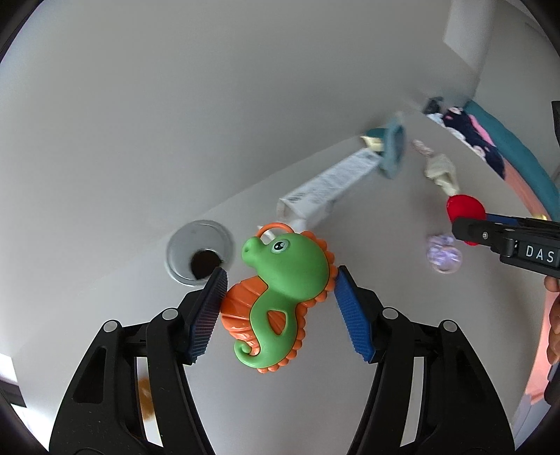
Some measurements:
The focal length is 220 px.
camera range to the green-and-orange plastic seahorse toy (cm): 9.7
